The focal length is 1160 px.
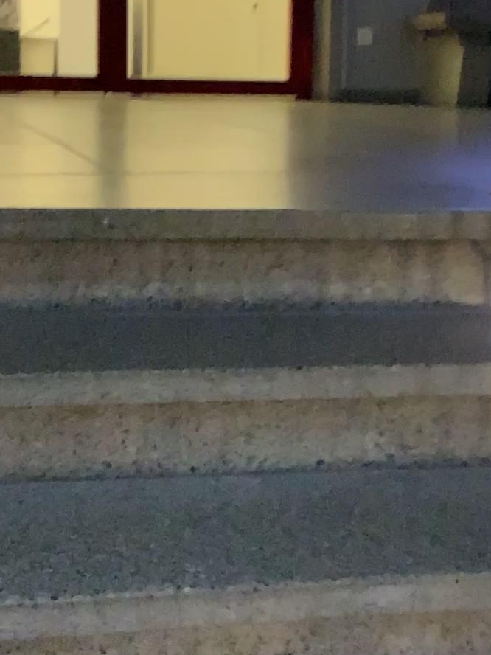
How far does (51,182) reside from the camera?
2.06 meters

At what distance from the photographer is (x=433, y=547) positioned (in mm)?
1464

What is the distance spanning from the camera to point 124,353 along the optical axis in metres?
1.66

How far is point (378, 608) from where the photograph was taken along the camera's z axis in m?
1.40

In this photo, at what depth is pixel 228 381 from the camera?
162cm

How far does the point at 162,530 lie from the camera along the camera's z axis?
4.93 feet

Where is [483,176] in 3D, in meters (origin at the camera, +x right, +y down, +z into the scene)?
(0.46, -0.29, 2.21)

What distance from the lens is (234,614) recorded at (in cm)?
138

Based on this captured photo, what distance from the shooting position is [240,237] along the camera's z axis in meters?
1.88

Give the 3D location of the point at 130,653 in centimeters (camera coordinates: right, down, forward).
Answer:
(-13, 37, 140)

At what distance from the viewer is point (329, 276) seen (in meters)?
1.91

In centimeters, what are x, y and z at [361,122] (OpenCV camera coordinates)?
(34, -59, 330)
